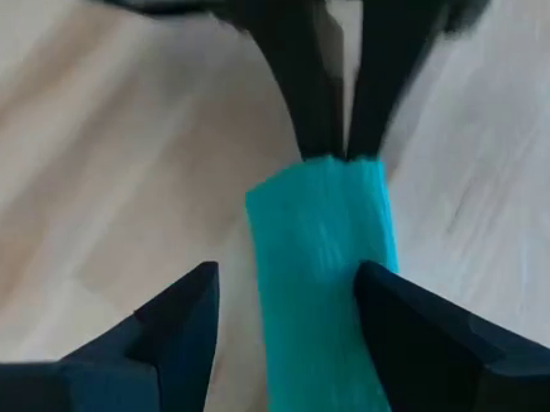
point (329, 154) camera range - 12.9 centimetres.
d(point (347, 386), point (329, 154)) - 6.6 centimetres.
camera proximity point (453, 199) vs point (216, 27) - Point (453, 199).
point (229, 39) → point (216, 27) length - 1.1 centimetres.
